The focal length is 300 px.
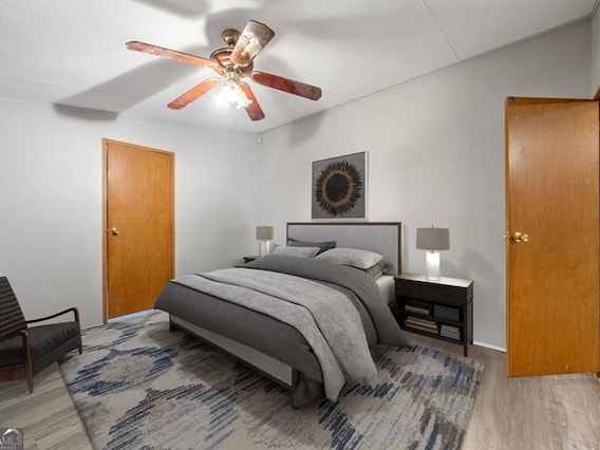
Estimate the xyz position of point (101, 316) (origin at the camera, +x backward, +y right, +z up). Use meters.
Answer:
(-3.63, -2.44, -1.12)

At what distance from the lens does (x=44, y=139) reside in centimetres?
329

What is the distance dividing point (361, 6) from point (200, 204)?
3.35 meters

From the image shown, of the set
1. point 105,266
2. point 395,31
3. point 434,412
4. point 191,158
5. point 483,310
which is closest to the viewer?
point 434,412

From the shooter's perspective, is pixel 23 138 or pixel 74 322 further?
pixel 23 138

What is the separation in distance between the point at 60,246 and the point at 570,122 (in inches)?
197

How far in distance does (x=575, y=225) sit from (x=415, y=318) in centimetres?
146

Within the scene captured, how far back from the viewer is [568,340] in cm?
224

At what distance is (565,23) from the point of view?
236cm

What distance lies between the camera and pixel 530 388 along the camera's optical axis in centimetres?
215

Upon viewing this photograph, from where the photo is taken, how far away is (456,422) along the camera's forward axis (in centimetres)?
179

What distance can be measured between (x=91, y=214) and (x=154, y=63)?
202cm

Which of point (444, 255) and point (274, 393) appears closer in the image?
point (274, 393)

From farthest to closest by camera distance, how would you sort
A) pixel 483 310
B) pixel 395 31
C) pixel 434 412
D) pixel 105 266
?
1. pixel 105 266
2. pixel 483 310
3. pixel 395 31
4. pixel 434 412

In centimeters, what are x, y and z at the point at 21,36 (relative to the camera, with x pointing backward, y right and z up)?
(-219, -207, 140)

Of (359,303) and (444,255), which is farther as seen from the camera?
(444,255)

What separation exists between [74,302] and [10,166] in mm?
1624

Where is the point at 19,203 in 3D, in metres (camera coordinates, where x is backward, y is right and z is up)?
(-3.15, -3.00, 0.23)

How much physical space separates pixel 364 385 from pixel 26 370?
7.98 ft

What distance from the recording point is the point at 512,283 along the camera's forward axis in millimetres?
2299

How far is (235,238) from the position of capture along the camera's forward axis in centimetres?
493

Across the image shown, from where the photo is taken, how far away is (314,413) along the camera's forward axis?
6.17 feet

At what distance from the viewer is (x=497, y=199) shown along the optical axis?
2.74 m
